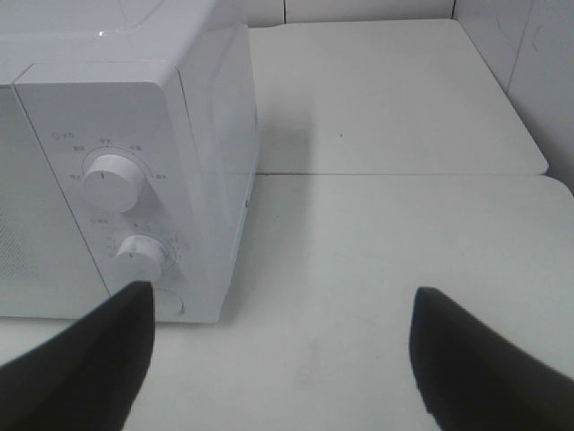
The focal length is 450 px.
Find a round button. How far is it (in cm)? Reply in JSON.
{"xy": [114, 181], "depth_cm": 29.5}
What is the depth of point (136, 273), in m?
0.350
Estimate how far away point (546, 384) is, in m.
0.077
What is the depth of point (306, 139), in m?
0.669
